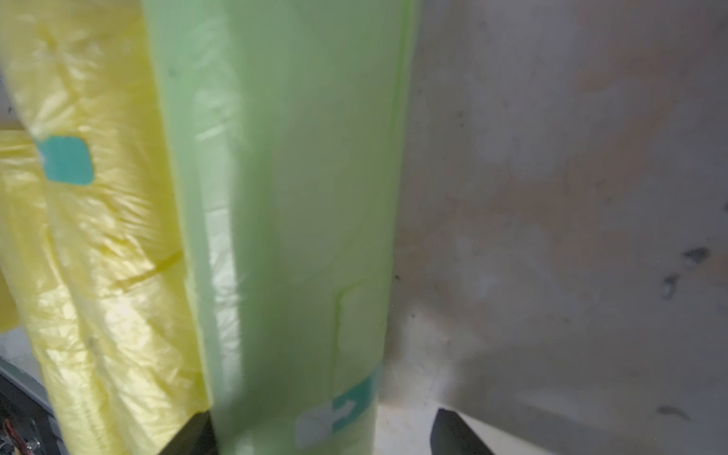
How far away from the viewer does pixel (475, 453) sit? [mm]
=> The camera is 76 mm from pixel (475, 453).
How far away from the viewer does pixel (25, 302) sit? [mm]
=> The camera is 99 mm from pixel (25, 302).
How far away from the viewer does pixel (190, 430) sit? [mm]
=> The camera is 76 mm from pixel (190, 430).
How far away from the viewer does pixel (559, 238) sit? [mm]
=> The camera is 79 mm from pixel (559, 238).
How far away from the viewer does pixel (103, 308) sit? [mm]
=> The camera is 74 mm from pixel (103, 308).
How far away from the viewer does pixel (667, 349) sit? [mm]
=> The camera is 78 mm from pixel (667, 349).
